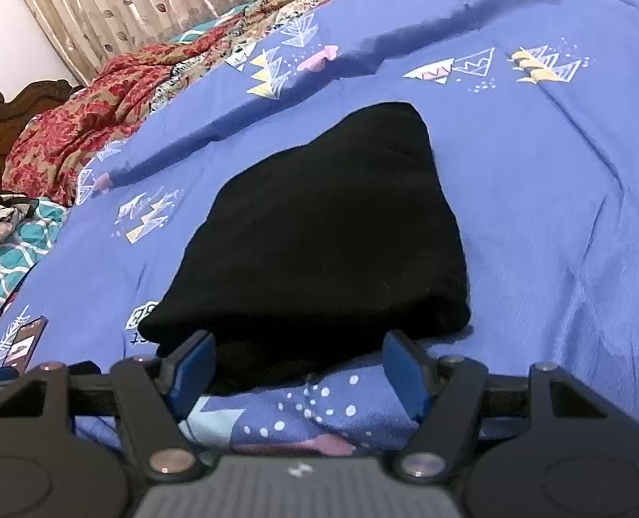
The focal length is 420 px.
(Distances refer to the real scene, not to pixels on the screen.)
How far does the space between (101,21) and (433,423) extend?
178.7cm

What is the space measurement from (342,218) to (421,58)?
0.456m

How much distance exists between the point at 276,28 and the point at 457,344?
2.523 feet

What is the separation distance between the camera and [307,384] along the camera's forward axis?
253 millimetres

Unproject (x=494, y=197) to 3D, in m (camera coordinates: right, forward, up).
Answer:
(0.130, 0.295, 0.044)

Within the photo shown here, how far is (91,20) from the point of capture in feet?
4.249

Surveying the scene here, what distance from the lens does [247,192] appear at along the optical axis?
34.6 centimetres

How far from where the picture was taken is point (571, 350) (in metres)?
0.183

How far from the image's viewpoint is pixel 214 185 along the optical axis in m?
0.595

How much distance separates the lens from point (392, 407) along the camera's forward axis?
21.7 centimetres

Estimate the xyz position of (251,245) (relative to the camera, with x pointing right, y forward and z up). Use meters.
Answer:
(-0.045, 0.276, 0.009)

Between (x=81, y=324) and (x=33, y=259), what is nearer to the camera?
(x=81, y=324)

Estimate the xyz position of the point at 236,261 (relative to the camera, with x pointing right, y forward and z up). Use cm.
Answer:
(-5.3, 27.1, -0.2)

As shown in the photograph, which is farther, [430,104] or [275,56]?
[275,56]

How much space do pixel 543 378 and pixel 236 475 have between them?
0.065 metres

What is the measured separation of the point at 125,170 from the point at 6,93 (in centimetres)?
89.7

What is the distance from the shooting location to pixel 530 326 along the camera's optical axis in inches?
8.15

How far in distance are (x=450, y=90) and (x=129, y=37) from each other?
1423mm

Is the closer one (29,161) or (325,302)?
(325,302)

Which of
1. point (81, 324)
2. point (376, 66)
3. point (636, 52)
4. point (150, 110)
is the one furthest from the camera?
point (150, 110)

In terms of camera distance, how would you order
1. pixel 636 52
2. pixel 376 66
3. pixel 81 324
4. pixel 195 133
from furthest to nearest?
pixel 195 133, pixel 376 66, pixel 81 324, pixel 636 52

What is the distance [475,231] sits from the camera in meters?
0.281

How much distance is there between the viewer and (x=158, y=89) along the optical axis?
95.4 centimetres
